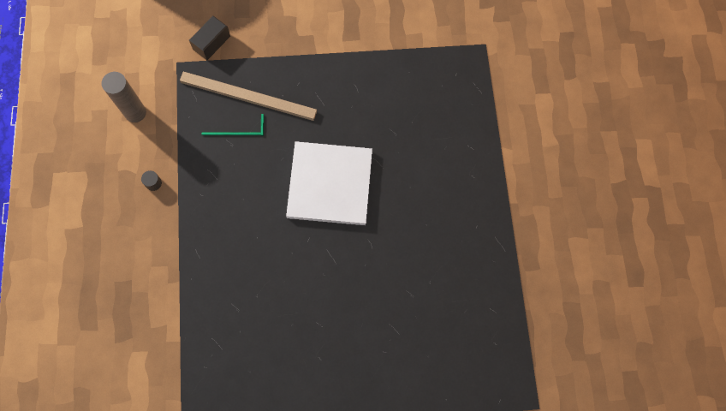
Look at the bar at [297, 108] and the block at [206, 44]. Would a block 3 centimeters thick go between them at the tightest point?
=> no
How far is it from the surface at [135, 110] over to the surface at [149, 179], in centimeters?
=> 8 centimeters
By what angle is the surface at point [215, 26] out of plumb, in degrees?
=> 90°
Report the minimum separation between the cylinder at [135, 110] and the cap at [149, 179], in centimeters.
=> 7 centimeters
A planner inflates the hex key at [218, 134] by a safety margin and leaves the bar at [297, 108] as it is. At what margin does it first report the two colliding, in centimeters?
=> 1 centimeter
